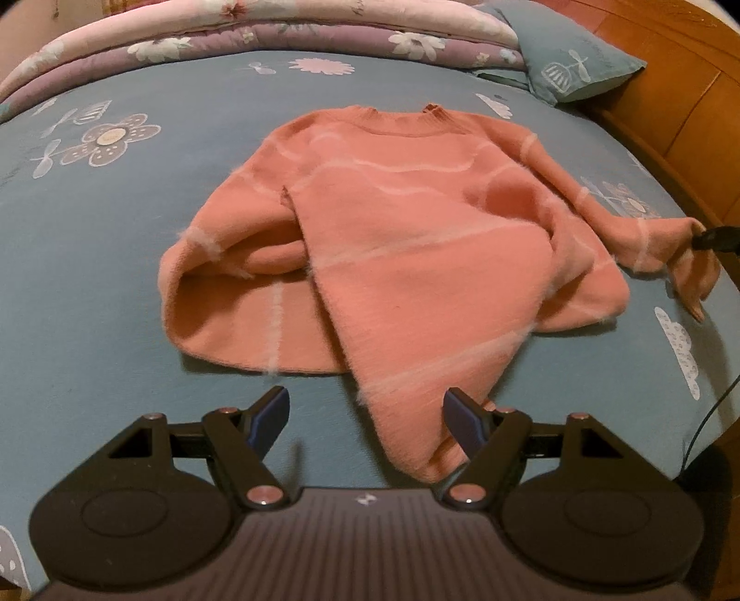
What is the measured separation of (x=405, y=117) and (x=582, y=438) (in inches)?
19.59

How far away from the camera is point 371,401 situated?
0.540 feet

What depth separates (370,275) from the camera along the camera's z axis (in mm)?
207

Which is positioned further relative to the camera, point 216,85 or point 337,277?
point 216,85

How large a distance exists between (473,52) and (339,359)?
40.14 inches

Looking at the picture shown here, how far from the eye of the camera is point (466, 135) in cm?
44.4

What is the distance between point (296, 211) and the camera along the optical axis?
0.814 ft

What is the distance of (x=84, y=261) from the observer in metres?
0.239

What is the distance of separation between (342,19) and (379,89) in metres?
0.379

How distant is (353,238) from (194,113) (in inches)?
16.67

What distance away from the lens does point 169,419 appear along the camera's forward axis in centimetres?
18.5

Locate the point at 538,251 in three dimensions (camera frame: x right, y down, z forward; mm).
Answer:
(123, -43, 222)

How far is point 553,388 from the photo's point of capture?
0.241 m

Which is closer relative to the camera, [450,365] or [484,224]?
[450,365]

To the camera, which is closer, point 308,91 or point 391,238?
point 391,238

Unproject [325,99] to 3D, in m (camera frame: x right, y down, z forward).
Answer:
(-0.068, -0.354, 0.494)

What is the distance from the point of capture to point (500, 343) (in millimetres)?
184
